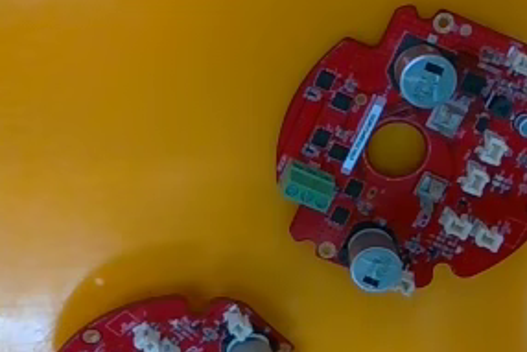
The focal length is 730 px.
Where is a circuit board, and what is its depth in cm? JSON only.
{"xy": [491, 168], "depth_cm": 22.9}
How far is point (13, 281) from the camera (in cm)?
25.5
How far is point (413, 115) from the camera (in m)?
0.229
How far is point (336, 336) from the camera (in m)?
0.268
